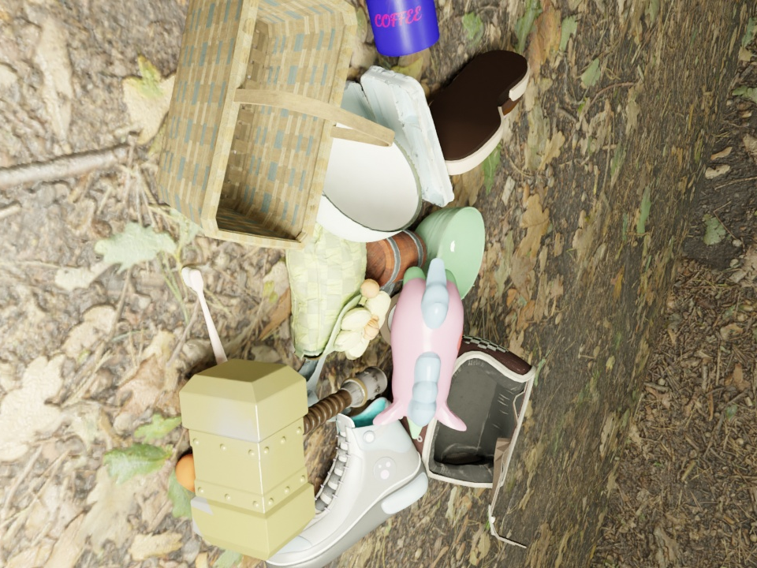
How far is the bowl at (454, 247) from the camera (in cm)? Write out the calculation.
Endpoints: (461, 206), (461, 298)
Physical size ≈ 13.8 cm
Apparent size = 298 - 206 = 92 px
Focal length ≈ 720 px
Depth = focal length × physical size / apparent size = 720 × 13.8 / 92 = 108.0 cm
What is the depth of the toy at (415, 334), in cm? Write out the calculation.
Endpoints: (434, 258), (420, 427)
Physical size ≈ 21.7 cm
Apparent size = √((434 - 420)² + (427 - 258)²) = 170 px
Depth = focal length × physical size / apparent size = 720 × 21.7 / 170 = 91.9 cm
